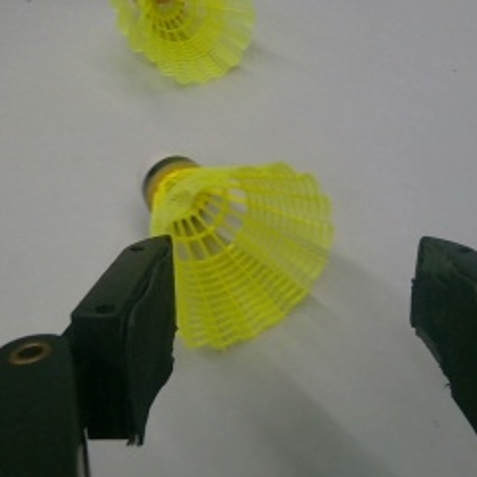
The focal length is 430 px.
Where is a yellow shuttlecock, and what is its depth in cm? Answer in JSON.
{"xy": [191, 34], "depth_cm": 25.7}
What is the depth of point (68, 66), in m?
0.259
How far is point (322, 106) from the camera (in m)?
0.229
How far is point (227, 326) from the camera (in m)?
0.151
